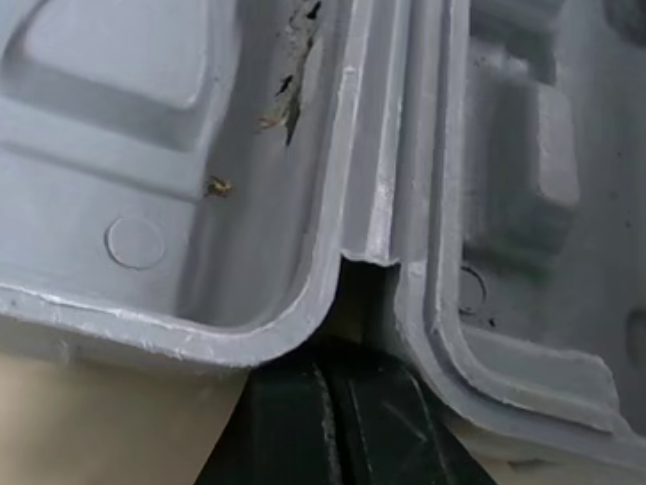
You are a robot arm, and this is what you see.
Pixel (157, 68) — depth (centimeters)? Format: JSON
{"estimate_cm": 10.3}
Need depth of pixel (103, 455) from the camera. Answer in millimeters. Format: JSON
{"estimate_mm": 90}
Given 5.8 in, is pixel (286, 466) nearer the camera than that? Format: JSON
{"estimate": true}
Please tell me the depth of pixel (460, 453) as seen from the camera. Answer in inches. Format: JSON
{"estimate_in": 2.6}
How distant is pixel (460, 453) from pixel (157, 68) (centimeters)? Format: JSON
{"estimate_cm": 6.9}
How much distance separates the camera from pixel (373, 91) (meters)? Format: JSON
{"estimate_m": 0.089}
